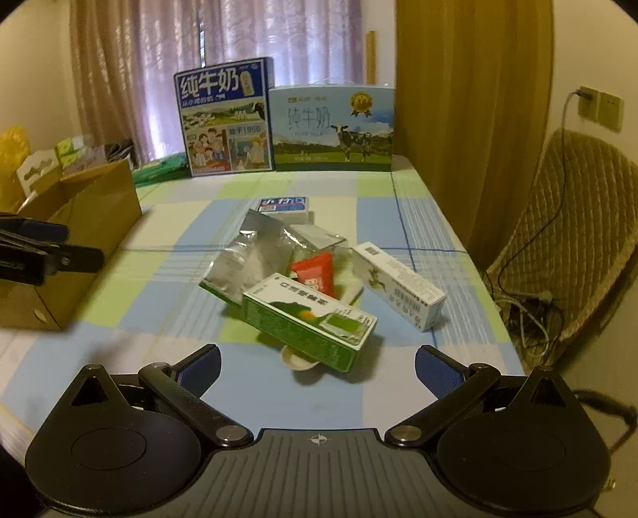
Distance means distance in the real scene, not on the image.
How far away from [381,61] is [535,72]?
19.89 inches

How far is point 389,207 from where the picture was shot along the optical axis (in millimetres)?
516

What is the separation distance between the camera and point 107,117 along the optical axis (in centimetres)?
139.9

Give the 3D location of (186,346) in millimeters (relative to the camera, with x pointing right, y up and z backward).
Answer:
(-140, -76, -288)

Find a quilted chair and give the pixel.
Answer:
(578, 239)

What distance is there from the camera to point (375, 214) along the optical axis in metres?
0.494

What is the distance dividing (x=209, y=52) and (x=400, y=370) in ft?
5.622

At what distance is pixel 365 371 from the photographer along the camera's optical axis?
0.261m

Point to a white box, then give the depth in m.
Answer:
(398, 289), 0.306 m

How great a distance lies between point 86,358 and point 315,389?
27.1 cm

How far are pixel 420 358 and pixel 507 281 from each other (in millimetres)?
863

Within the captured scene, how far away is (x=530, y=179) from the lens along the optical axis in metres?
0.759

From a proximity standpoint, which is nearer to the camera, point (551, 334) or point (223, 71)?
point (223, 71)

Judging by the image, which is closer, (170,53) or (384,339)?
(384,339)

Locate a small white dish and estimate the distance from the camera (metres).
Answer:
[297, 360], 0.256 metres

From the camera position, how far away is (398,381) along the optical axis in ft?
0.816

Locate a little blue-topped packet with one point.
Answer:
(284, 207)

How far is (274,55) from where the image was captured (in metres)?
1.230

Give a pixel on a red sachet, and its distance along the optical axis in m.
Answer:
[315, 273], 0.322 m

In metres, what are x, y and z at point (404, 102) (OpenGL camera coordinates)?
(0.226, 0.455, -0.666)

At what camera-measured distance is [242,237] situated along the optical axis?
34.2cm

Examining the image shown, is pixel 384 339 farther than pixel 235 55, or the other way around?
pixel 235 55

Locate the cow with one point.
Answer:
(347, 138)
